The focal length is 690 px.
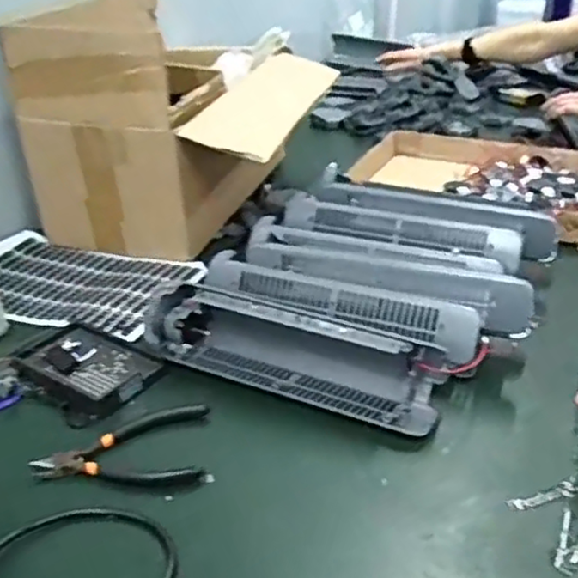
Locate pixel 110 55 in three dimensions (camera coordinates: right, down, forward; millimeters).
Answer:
(-202, -264, 805)

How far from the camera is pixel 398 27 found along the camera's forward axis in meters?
2.071

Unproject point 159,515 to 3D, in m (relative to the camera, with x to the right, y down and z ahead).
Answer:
(-0.103, 0.180, 0.540)

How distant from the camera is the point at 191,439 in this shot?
608 mm

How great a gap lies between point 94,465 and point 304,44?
5.641 ft

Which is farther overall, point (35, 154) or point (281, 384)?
point (35, 154)

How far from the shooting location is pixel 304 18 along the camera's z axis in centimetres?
214.9

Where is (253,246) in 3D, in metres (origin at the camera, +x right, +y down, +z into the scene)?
(-0.037, -0.044, 0.740)

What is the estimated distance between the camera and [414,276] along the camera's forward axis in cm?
69.3

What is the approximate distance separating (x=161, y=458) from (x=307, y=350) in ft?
0.645

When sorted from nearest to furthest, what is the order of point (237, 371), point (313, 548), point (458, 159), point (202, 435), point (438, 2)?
point (313, 548)
point (202, 435)
point (237, 371)
point (458, 159)
point (438, 2)

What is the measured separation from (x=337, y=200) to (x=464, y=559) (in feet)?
1.652

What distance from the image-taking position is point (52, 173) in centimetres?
88.6

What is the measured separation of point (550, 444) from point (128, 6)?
0.899m

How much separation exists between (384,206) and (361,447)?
37.1 cm

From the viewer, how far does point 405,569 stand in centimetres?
49.4

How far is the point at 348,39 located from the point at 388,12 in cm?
35.0

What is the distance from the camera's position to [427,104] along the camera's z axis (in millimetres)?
1387

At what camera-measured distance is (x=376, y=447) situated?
0.589 meters

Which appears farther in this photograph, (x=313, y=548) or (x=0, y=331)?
(x=0, y=331)

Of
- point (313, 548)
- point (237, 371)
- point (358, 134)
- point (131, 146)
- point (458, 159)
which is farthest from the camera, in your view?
point (358, 134)

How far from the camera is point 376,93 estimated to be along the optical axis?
59.20 inches

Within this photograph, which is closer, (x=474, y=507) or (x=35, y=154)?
(x=474, y=507)
